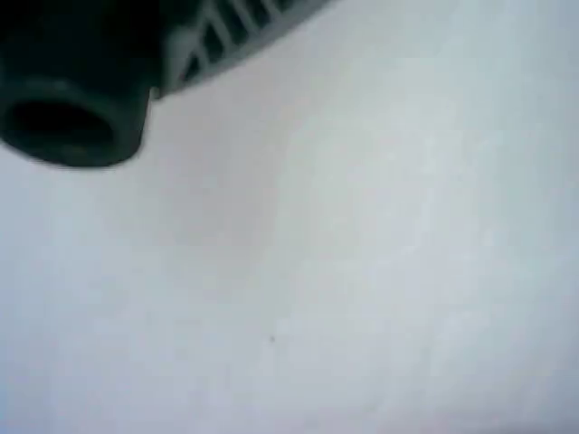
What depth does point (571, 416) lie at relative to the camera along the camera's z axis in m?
0.20

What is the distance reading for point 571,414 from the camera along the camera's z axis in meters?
0.20

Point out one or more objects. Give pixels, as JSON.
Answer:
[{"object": "black sleeve", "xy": [71, 99]}]
